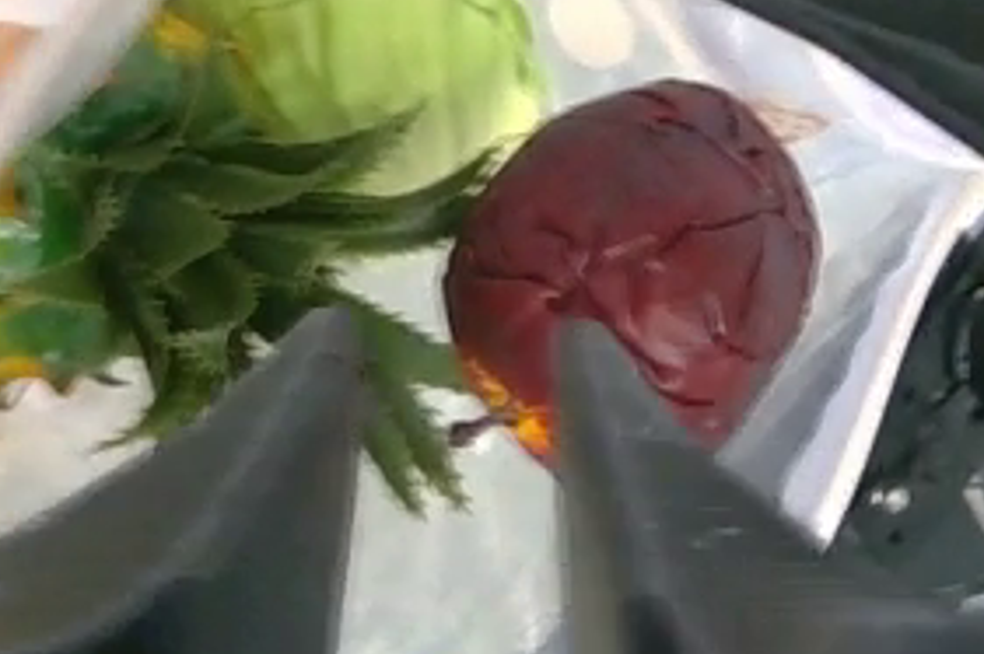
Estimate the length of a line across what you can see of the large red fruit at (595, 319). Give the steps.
Physical size: about 6.6 cm
Edges: (498, 417), (775, 140)
Apparent size = sqrt((775 - 498)^2 + (417 - 140)^2) = 392 px
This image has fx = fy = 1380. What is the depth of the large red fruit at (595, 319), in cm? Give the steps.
Distance from the camera = focal length * physical size / apparent size = 1380 * 6.6 / 392 = 23.2 cm
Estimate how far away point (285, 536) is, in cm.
9.8
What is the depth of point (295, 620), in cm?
10.5
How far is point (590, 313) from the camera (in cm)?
21.3
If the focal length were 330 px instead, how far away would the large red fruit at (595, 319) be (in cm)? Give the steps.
Distance from the camera = focal length * physical size / apparent size = 330 * 6.6 / 392 = 5.6 cm
